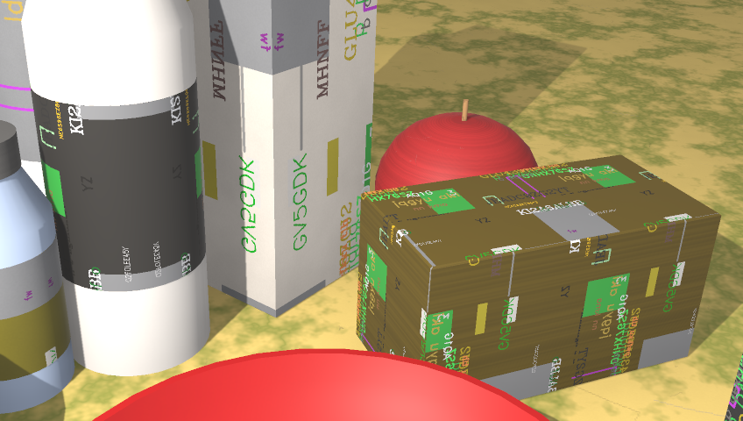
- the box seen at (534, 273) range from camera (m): 0.321
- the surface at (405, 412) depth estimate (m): 0.303
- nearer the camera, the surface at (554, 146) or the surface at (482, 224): surface at (482, 224)
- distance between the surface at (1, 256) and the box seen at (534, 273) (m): 0.189
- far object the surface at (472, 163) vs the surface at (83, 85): surface at (472, 163)
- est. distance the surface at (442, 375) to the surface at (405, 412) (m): 0.018
